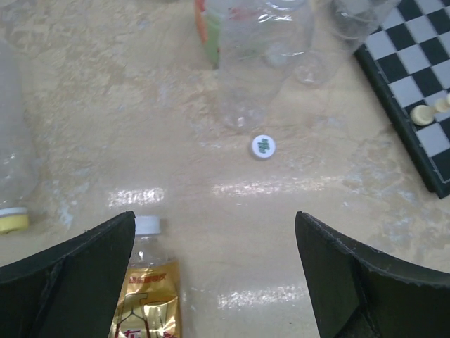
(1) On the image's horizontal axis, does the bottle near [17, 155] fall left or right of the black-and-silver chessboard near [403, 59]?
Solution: left
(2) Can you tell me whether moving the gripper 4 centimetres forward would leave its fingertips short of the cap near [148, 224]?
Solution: yes
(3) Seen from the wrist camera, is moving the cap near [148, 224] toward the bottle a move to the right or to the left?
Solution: left
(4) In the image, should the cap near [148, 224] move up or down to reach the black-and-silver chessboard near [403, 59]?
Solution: up
